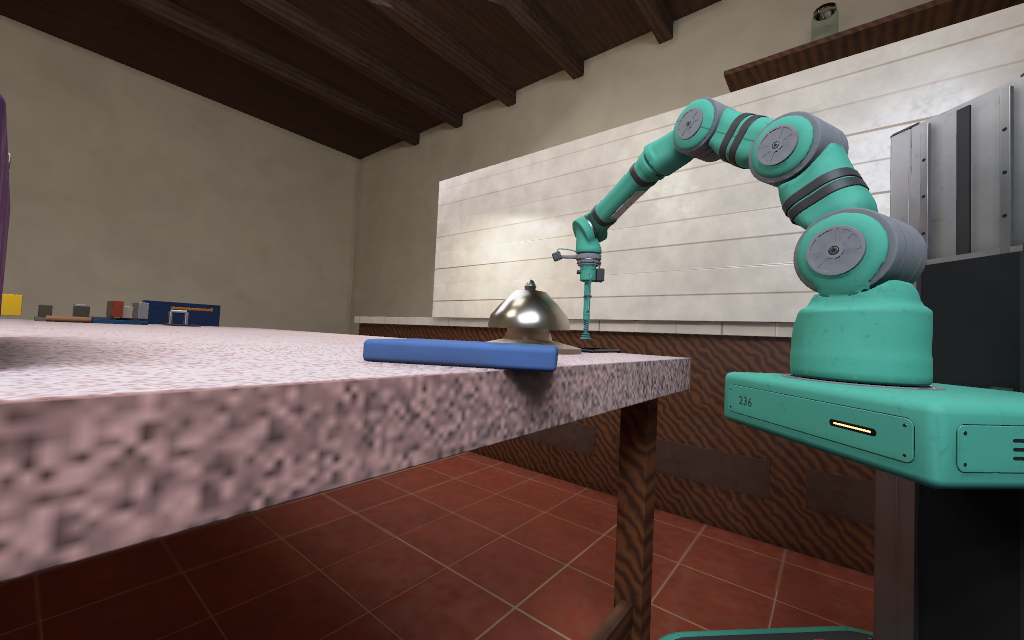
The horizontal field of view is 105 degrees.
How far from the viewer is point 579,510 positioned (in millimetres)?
1890

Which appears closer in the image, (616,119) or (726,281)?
(726,281)

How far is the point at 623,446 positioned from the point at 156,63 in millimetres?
5236

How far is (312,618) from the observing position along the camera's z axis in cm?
111.4

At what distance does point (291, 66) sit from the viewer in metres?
3.64

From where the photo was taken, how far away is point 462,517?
176.3cm

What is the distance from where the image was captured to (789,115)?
0.62 meters

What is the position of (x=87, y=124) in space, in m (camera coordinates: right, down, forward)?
(-3.794, -1.747, 3.559)

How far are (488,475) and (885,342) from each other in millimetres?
2092

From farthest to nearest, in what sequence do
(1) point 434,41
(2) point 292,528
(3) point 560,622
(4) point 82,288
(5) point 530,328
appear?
(4) point 82,288, (1) point 434,41, (2) point 292,528, (3) point 560,622, (5) point 530,328

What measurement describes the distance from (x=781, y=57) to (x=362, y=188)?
191.91 inches

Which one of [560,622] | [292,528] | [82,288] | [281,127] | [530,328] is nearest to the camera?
[530,328]

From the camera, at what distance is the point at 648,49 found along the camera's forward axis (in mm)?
3048

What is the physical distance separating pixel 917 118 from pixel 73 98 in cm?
580.6

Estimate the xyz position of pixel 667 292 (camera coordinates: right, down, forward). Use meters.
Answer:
(0.747, -0.132, 1.912)

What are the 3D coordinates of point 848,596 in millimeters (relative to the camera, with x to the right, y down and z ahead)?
(1120, 920, 1326)

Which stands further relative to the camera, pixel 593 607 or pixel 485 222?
pixel 485 222

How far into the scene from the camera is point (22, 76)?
3.27 metres

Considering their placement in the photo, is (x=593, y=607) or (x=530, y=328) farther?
(x=593, y=607)

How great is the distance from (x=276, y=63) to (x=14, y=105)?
80.66 inches

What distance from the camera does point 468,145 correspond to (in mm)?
4237

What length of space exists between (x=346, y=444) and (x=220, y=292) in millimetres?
5097

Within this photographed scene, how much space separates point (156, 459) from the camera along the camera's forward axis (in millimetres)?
212
